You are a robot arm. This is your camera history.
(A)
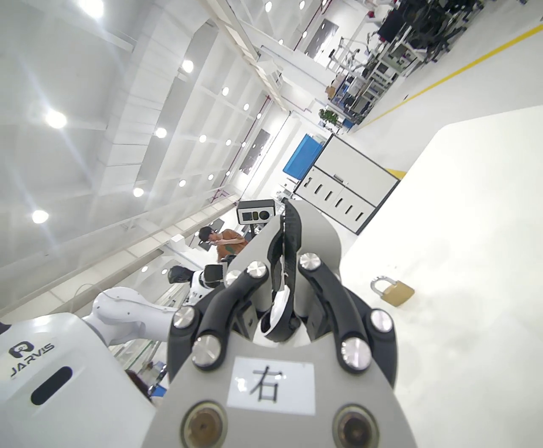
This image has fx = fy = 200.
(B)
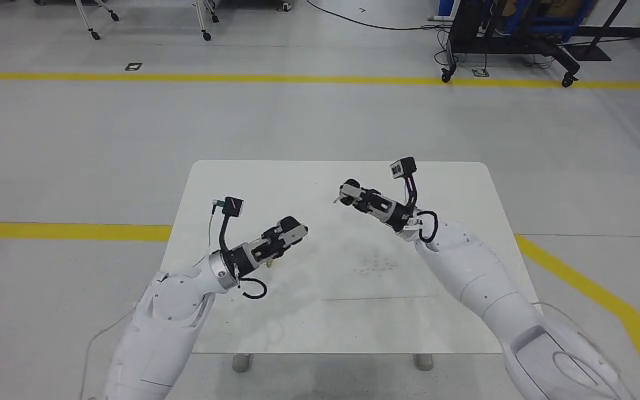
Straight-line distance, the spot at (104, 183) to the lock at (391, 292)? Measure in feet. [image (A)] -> The direct distance between the spot at (104, 183) and the lock at (391, 292) works out to 14.4 ft.
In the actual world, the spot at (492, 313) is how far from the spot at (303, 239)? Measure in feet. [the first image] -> Measured point to point, the spot at (492, 313) and the spot at (303, 239) are 0.8 ft apart.
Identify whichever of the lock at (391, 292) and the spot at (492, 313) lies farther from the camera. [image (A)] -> Of the lock at (391, 292) and the spot at (492, 313), the more remote from the camera is the lock at (391, 292).
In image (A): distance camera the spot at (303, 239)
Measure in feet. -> The spot at (303, 239) sits 0.3 ft from the camera.
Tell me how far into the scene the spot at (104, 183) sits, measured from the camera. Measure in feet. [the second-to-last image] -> In camera coordinates, the spot at (104, 183) has a depth of 10.9 ft.
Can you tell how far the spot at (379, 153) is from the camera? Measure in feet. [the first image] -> The depth at the spot at (379, 153) is 11.1 ft.
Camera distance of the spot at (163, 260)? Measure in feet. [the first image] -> The range from the camera to the spot at (163, 260) is 17.0 ft.
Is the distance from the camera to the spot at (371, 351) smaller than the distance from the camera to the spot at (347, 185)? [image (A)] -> Yes.
